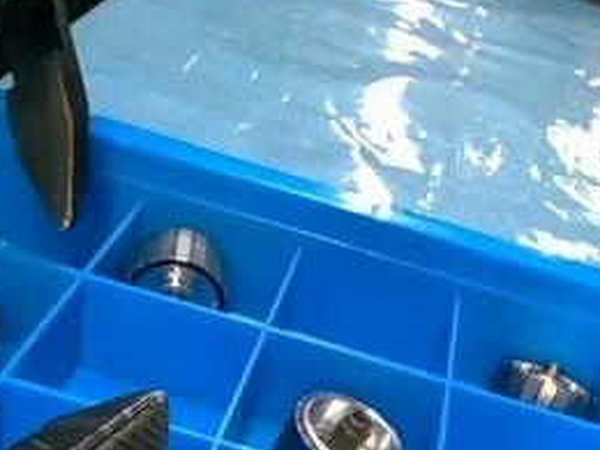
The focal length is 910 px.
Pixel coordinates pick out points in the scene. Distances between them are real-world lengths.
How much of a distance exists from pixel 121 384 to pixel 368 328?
83mm

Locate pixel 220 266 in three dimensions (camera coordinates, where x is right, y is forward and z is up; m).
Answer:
(-0.025, 0.289, -0.014)

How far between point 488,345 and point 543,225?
171 mm

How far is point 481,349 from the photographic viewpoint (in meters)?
0.292

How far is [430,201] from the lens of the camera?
0.439 m

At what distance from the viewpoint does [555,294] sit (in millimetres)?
284

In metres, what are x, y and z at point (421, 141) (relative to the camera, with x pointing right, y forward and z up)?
(0.065, 0.496, 0.044)

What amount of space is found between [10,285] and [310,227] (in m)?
0.092

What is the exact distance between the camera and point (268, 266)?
0.972 ft

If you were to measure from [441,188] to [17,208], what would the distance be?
223 mm

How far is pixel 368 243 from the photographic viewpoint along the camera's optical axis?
0.948ft

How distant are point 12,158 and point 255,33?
307mm

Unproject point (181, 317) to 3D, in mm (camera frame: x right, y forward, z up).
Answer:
(-33, 250, -26)

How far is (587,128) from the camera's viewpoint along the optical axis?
0.579 metres

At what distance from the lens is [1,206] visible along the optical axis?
30.5 centimetres

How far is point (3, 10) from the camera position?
0.278m

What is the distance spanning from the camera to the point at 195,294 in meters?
0.280

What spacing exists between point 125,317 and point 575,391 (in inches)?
5.45
